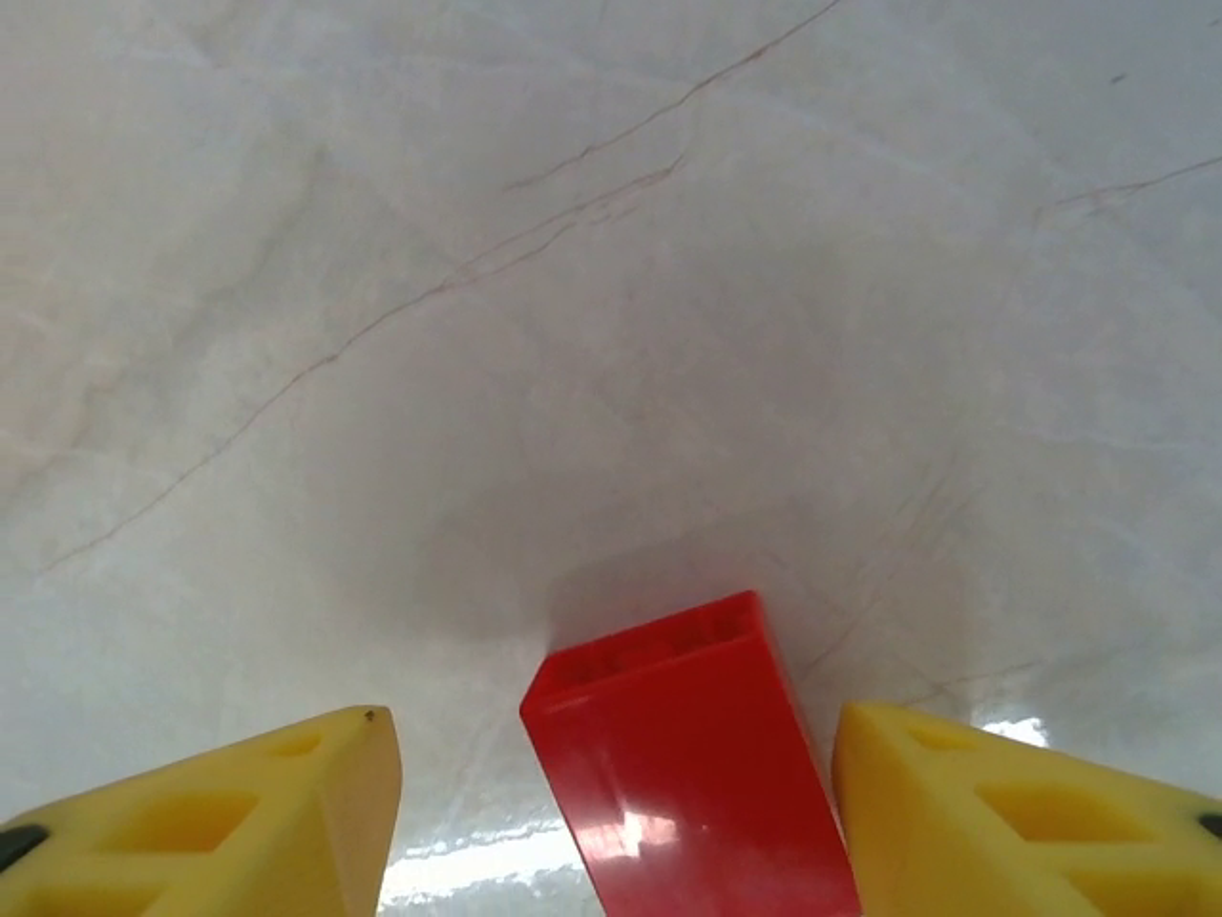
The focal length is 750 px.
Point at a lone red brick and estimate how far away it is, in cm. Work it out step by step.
Location: (678, 765)
Endpoints: (569, 830), (809, 749)
Size in the image = sqrt((809 - 569)^2 + (830 - 749)^2) = 253 px
Real size ≈ 3.1 cm
Distance = focal length * real size / size in the image = 750 * 3.1 / 253 = 9.2 cm
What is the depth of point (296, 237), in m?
0.102
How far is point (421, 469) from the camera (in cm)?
10.5
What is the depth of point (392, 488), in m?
0.106
